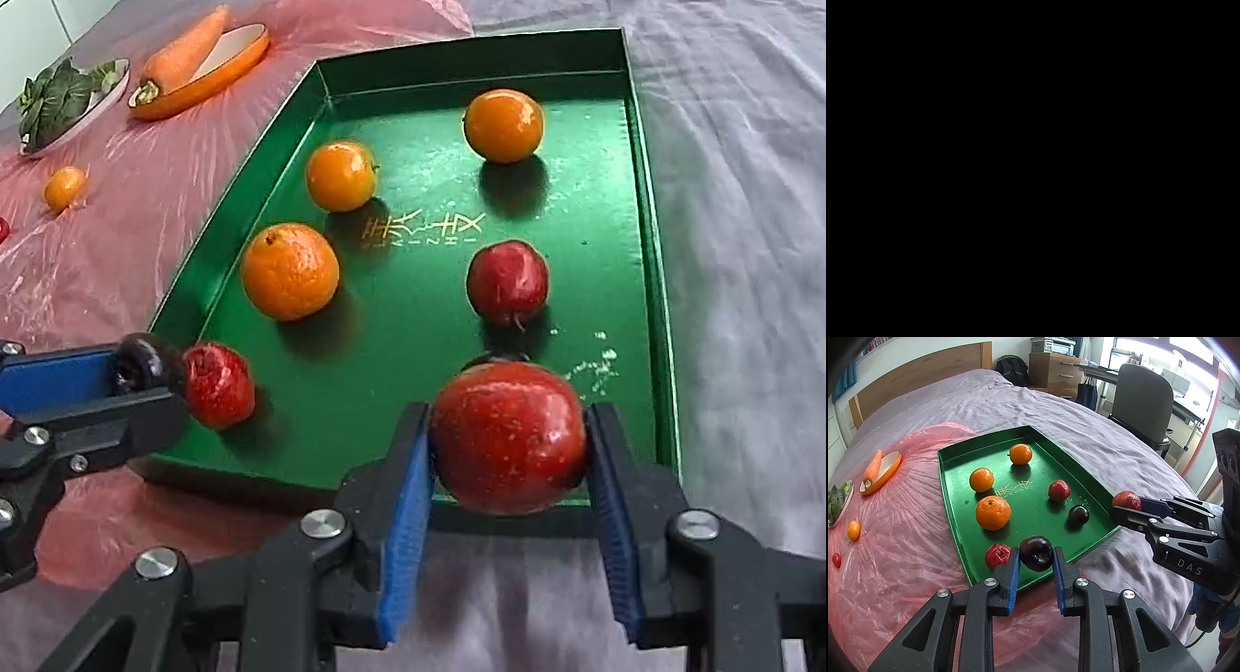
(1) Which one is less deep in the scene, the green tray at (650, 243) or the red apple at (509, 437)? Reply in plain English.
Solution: Of the two, the green tray at (650, 243) and the red apple at (509, 437), the one nearest the camera is the red apple.
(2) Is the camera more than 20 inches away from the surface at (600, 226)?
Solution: No
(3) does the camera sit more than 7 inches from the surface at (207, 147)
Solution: Yes
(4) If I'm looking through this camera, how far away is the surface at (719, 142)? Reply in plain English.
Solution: The surface at (719, 142) appears at a camera distance of 9.8 inches.
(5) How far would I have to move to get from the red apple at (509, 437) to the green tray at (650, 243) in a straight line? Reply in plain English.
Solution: From the red apple at (509, 437) to the green tray at (650, 243) it is 5.4 inches.
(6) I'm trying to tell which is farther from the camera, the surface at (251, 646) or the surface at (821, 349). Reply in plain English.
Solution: Of the surface at (251, 646) and the surface at (821, 349), the camera is farther from the surface at (821, 349).
